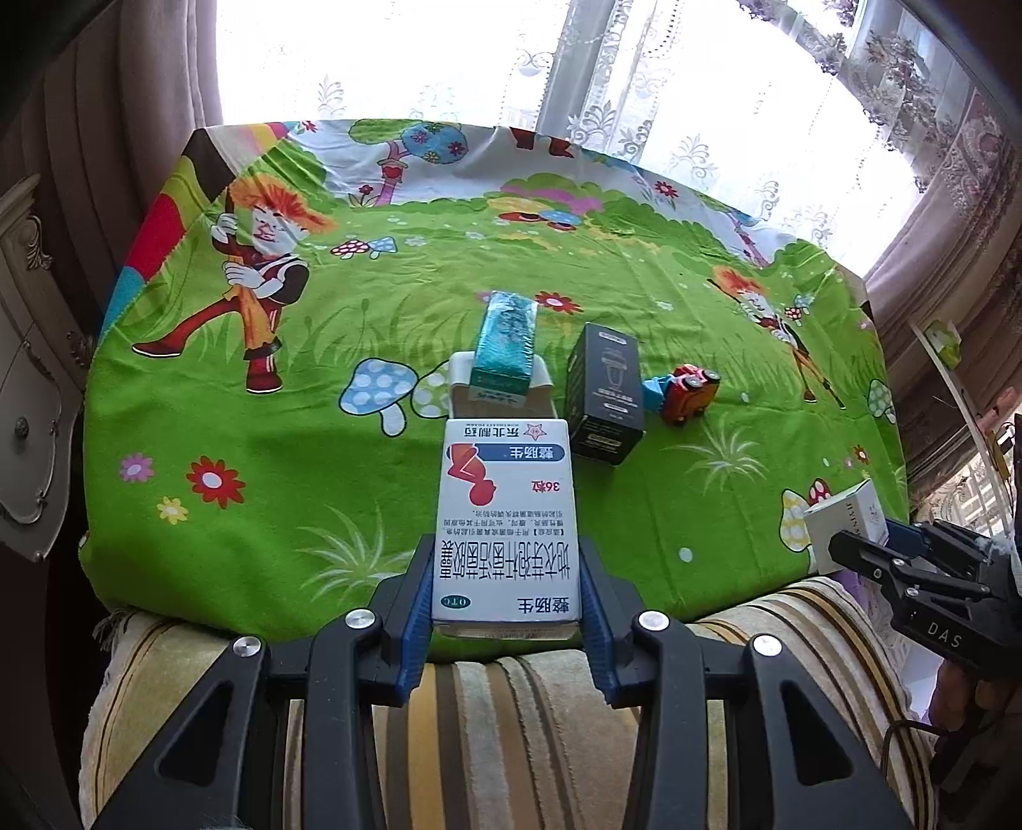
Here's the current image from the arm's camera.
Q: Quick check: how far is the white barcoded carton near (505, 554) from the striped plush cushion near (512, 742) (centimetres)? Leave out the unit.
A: 7.5
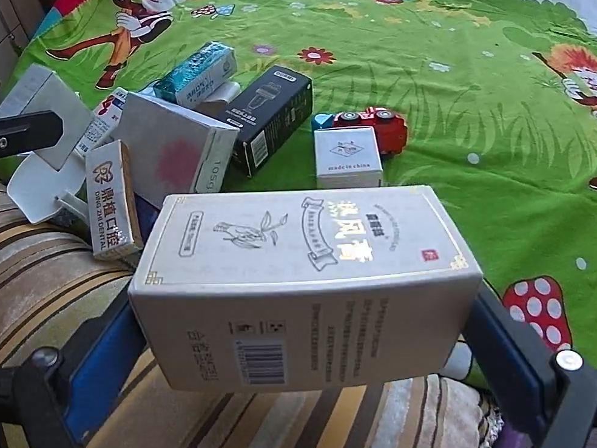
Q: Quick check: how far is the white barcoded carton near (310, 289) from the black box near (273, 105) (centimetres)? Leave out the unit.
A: 19.8
